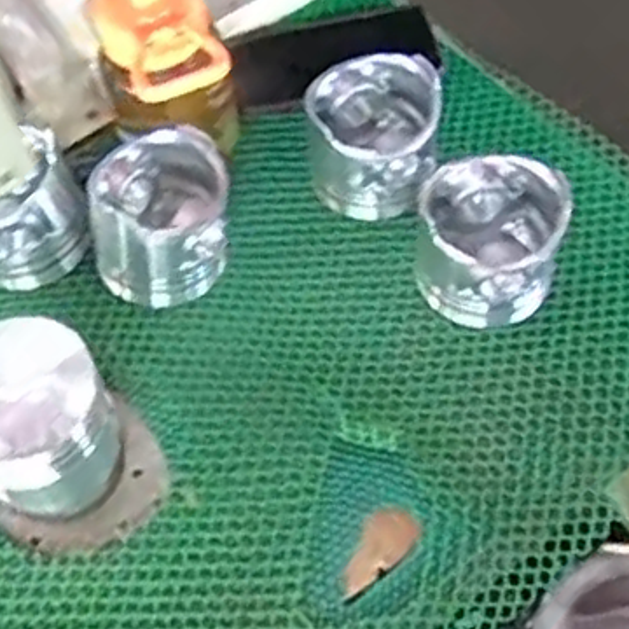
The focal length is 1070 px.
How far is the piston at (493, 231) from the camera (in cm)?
70.5
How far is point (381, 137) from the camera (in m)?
0.72
